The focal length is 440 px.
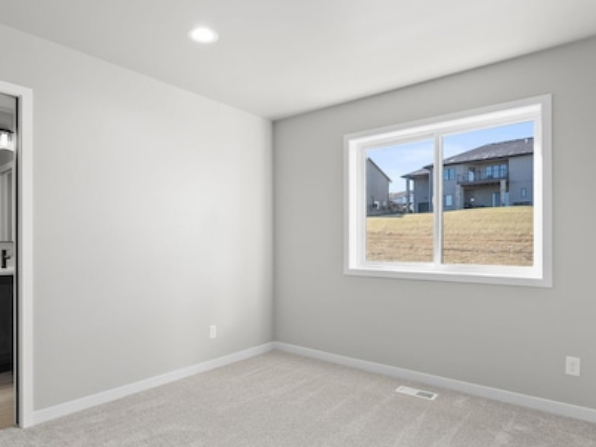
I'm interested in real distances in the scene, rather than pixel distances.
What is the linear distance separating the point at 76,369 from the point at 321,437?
174 centimetres

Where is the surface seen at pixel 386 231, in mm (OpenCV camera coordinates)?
(813, 86, 4162)

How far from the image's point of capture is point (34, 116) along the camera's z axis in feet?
9.14

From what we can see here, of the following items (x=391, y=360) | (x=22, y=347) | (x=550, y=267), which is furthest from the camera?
(x=391, y=360)

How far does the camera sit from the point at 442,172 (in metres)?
3.84

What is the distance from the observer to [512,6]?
262 cm

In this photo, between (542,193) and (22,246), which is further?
(542,193)

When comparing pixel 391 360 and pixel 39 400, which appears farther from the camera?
pixel 391 360

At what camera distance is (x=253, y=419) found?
2.82 m

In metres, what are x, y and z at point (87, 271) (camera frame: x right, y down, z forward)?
(-1.49, 0.34, 3.02)

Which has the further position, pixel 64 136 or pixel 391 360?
pixel 391 360

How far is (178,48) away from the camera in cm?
303

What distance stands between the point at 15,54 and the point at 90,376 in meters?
2.18

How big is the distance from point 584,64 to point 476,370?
223 cm

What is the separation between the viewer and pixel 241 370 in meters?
3.88

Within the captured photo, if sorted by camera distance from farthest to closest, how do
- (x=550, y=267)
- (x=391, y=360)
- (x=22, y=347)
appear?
1. (x=391, y=360)
2. (x=550, y=267)
3. (x=22, y=347)

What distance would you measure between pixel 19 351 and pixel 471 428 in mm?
2884

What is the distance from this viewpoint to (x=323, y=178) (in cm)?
440

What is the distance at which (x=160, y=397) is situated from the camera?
318cm

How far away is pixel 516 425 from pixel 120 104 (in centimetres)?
352

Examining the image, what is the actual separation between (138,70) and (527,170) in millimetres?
3022

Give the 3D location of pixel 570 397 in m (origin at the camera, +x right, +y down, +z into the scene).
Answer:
(1.81, 1.17, 3.00)

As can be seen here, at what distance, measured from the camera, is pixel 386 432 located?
8.74 feet
